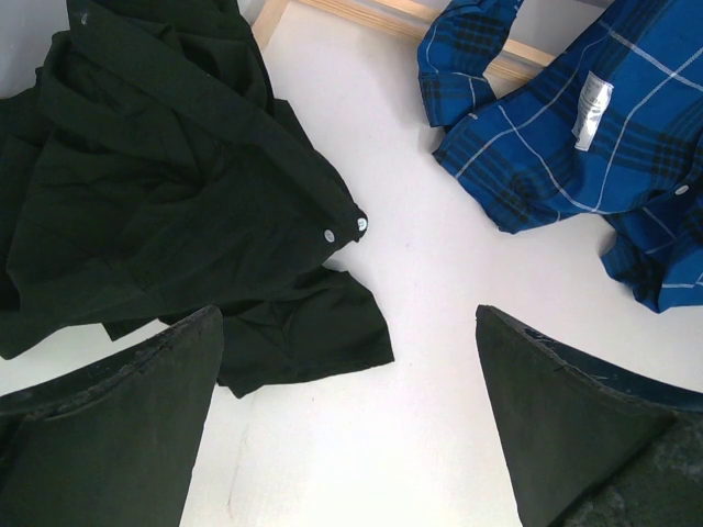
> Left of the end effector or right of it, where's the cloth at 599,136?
Right
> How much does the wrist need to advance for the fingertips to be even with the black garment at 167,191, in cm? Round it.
15 centimetres
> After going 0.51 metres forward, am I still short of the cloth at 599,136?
No
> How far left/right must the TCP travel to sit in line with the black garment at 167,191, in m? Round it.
0.13 metres to the left
